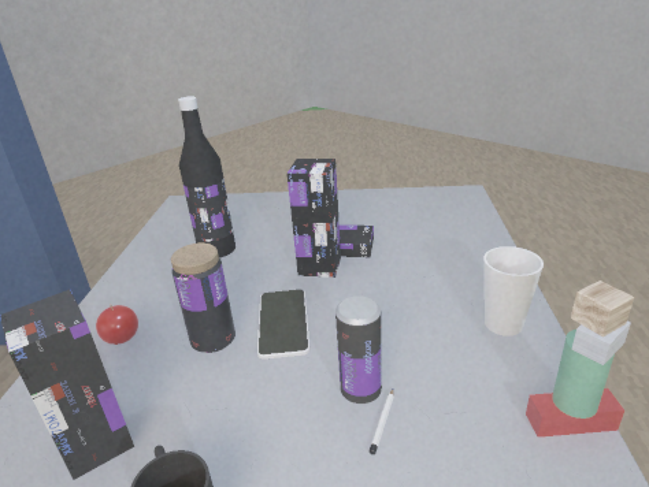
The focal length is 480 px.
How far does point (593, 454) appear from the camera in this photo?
53.0 cm

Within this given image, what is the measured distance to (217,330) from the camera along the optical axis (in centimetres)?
68.7

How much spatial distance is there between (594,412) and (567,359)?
0.076 m

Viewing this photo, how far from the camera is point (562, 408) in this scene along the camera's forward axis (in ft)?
1.774

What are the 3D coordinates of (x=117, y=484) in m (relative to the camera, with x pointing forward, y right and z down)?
(0.530, -0.229, 0.267)

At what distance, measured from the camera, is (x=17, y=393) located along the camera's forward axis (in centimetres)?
66.0

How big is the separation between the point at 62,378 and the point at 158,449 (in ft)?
0.398

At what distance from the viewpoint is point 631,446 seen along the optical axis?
1437mm

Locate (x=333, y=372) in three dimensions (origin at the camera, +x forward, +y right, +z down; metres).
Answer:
(0.659, 0.011, 0.177)

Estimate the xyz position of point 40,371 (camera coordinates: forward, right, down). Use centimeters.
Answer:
(46.9, -27.8, 12.6)

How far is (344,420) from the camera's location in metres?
0.588

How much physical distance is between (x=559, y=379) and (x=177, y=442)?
44.4 cm

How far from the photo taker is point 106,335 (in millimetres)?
708

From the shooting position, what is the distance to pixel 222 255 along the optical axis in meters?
0.945

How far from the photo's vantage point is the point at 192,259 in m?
0.645
